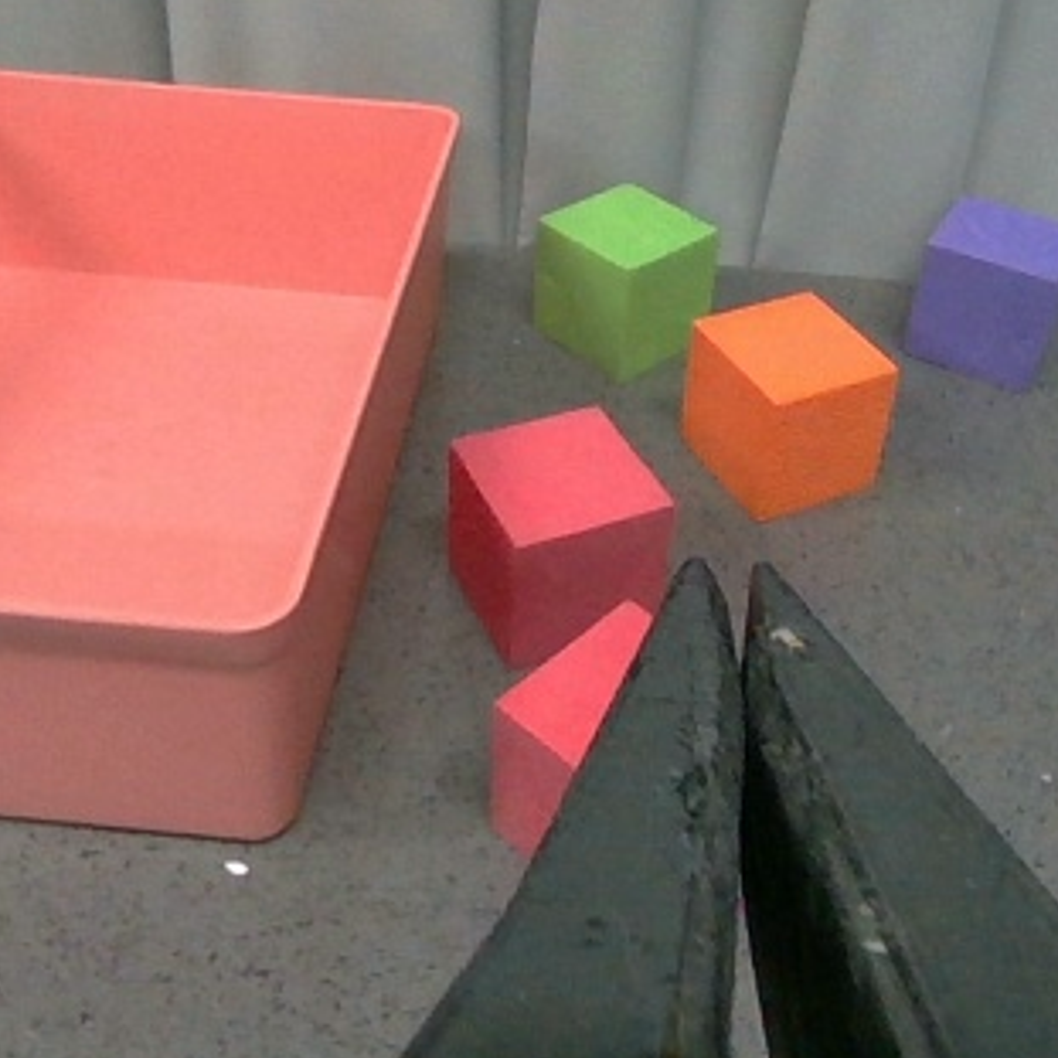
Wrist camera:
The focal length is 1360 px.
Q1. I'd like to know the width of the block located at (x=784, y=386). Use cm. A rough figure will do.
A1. 9 cm

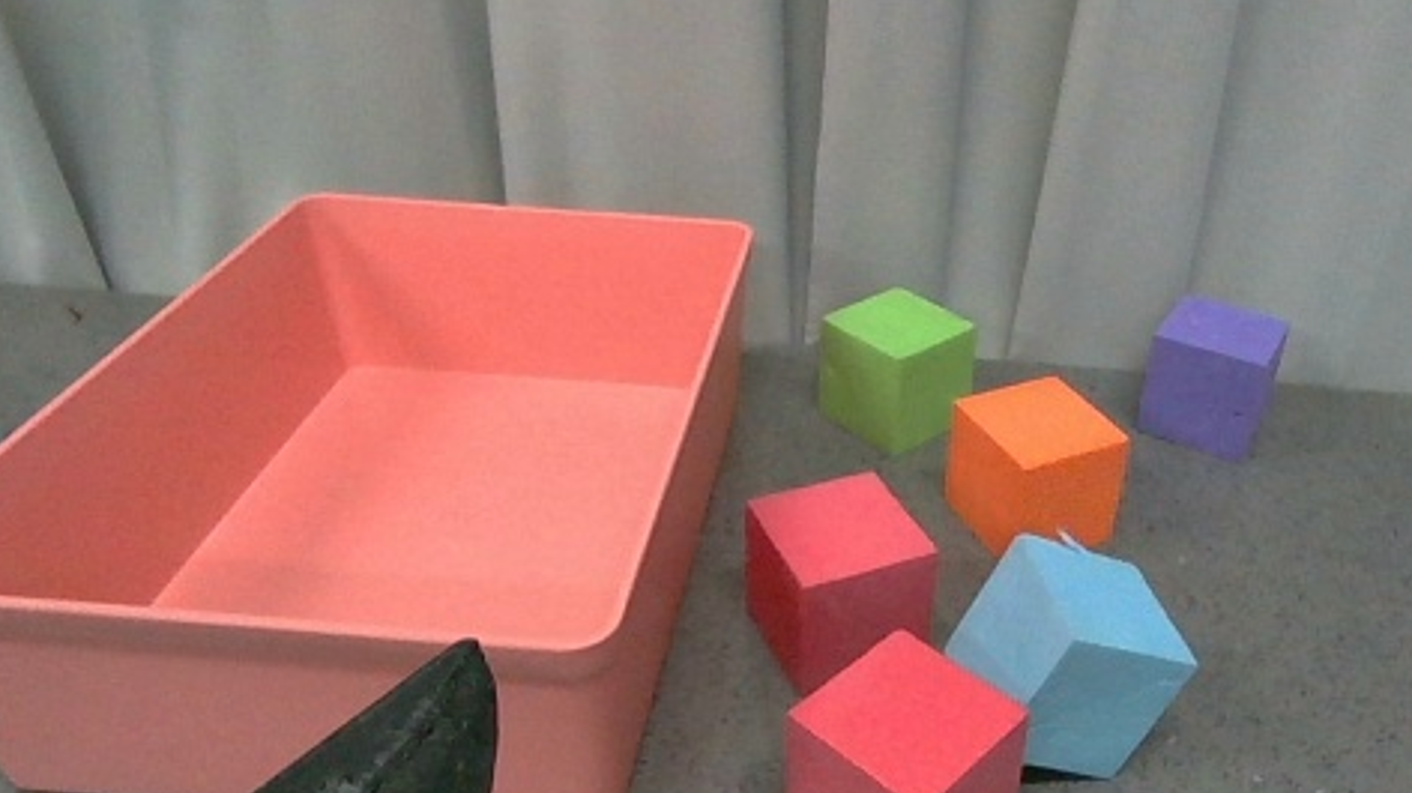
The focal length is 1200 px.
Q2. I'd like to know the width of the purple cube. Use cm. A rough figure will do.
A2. 6 cm

